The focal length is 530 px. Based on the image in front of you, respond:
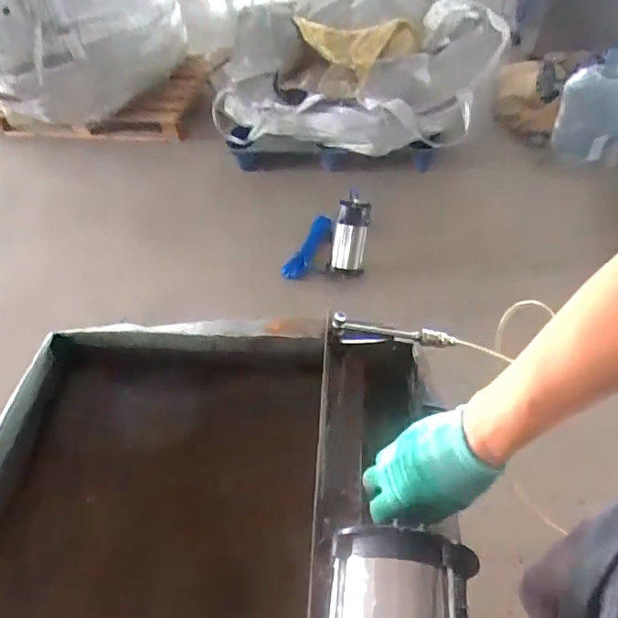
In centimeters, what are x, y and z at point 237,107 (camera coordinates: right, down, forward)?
(-30.5, -85.7, 223.3)

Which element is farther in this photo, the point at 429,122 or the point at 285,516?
the point at 429,122

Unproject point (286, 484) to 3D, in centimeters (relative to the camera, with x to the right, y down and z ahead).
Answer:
(-3.3, 26.0, 78.0)

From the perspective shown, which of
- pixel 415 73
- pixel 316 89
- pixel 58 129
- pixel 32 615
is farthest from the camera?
pixel 58 129

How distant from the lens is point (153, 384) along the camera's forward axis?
0.814 meters

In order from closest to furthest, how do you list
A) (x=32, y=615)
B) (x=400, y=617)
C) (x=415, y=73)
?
(x=400, y=617) < (x=32, y=615) < (x=415, y=73)

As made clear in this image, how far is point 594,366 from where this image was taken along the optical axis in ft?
1.412

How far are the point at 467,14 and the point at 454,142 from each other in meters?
0.548

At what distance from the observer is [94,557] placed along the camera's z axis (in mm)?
734

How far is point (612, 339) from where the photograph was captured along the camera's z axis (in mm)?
420

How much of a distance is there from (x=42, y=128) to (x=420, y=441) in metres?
2.621

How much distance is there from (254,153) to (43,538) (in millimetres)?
1964

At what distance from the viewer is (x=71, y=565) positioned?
28.48 inches

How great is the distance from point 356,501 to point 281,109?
6.222ft

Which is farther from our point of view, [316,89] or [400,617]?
[316,89]

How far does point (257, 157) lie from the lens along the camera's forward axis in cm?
240.0

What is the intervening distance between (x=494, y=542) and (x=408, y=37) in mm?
1841

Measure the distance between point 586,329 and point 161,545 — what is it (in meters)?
0.637

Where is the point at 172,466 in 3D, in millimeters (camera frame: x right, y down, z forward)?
(-203, 235, 782)

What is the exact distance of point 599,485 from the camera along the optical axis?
1.332 m

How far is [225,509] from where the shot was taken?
774 millimetres

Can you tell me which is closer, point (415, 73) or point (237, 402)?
point (237, 402)

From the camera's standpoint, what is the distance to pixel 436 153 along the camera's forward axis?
1.968 metres
